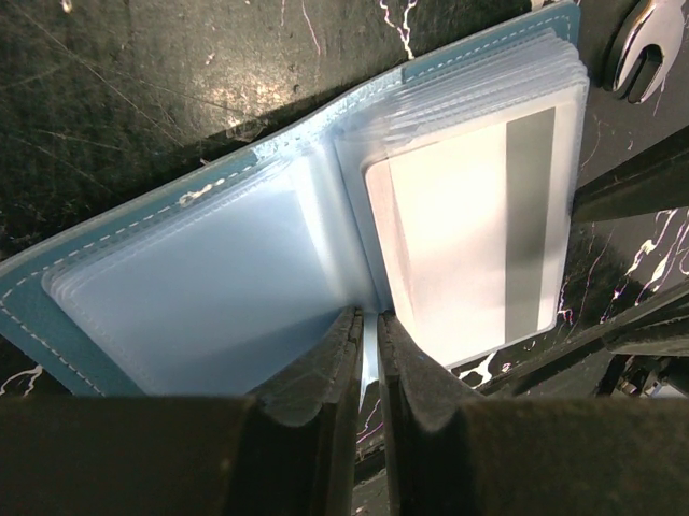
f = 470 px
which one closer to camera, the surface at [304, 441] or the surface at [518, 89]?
the surface at [304, 441]
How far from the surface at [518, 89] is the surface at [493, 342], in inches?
about 3.3 inches
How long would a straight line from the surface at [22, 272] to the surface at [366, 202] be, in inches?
about 2.8 inches
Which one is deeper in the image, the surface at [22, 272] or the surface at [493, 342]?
the surface at [493, 342]
